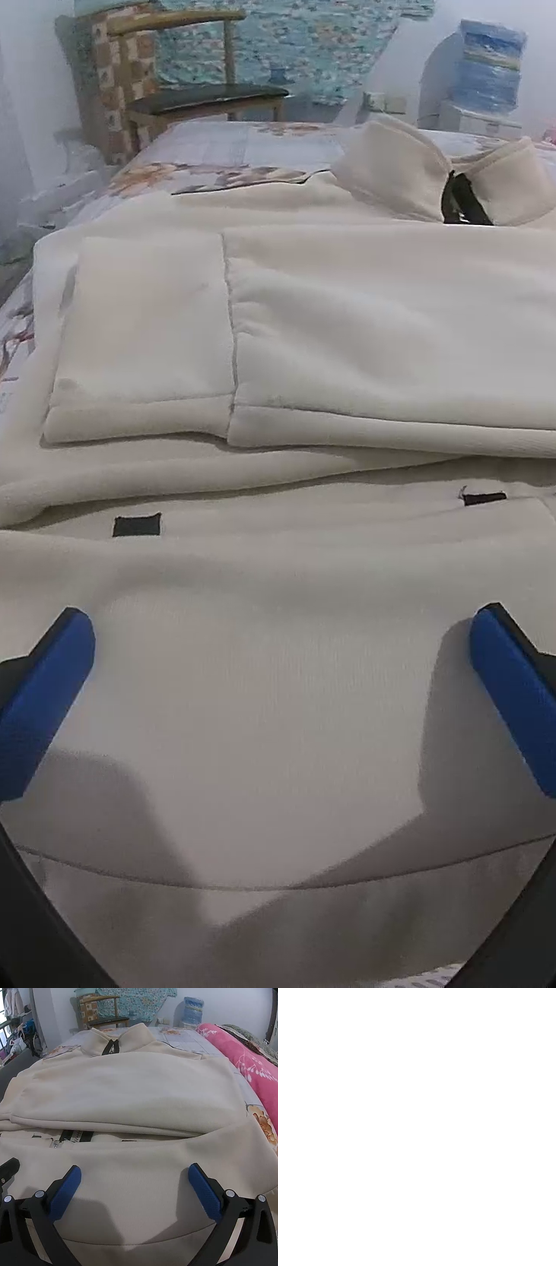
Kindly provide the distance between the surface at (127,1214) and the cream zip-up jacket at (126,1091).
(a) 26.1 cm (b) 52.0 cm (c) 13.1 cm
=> c
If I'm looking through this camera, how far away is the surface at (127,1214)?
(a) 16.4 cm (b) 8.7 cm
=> b
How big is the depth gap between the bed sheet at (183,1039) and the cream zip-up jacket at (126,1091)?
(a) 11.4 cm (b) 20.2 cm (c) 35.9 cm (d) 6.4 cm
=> b
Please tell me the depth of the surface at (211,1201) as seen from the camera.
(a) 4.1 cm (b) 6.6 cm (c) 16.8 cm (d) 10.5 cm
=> b
